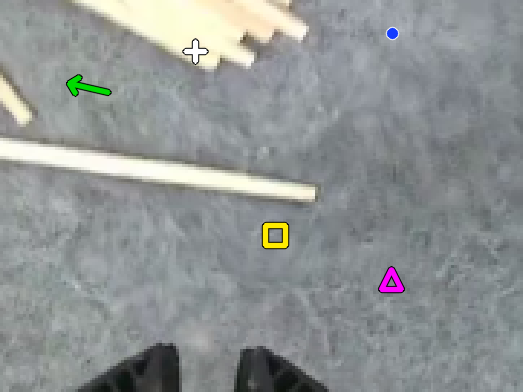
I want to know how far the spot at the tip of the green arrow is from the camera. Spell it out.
Two hundred twenty-two millimetres.
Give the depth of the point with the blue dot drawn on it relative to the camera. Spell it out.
Two hundred thirty-four millimetres.
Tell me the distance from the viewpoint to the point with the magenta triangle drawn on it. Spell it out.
Two hundred thirty-nine millimetres.
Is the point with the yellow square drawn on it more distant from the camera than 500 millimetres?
No.
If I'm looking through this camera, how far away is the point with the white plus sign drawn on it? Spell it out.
Two hundred twenty-six millimetres.
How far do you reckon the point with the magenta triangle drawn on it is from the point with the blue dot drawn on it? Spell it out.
Seventy-seven millimetres.
